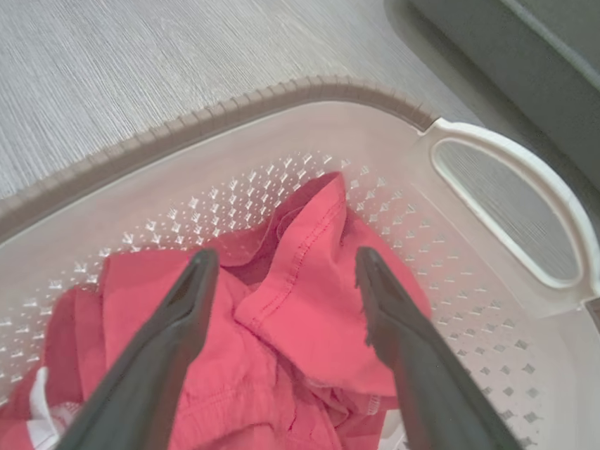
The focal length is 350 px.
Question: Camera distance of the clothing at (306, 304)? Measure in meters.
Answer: Close to 0.200 m.

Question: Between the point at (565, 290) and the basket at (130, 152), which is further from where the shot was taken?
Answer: The point at (565, 290), by depth.

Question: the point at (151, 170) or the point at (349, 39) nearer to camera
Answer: The point at (151, 170) is the nearer one.

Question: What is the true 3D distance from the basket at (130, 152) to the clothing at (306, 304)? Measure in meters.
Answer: roughly 0.122 m

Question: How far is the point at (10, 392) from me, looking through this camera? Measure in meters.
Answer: 0.162 m.

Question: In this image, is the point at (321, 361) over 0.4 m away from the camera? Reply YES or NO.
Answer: NO

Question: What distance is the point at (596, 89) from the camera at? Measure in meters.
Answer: It's about 0.313 m away.

